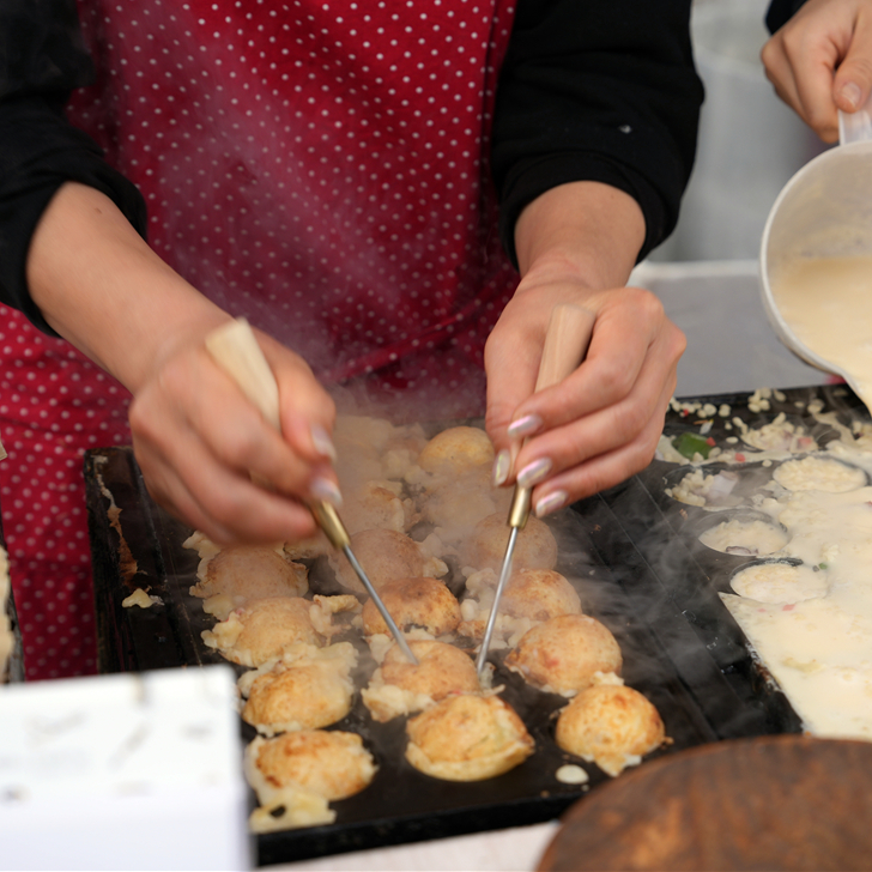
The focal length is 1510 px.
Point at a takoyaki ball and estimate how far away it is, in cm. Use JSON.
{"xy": [277, 627], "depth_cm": 50.4}
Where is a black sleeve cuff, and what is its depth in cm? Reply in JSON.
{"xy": [577, 171], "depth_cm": 63.3}
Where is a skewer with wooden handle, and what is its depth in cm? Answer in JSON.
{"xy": [551, 373], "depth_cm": 49.1}
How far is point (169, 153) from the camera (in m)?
0.634
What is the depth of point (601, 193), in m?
0.631
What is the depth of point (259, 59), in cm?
61.8
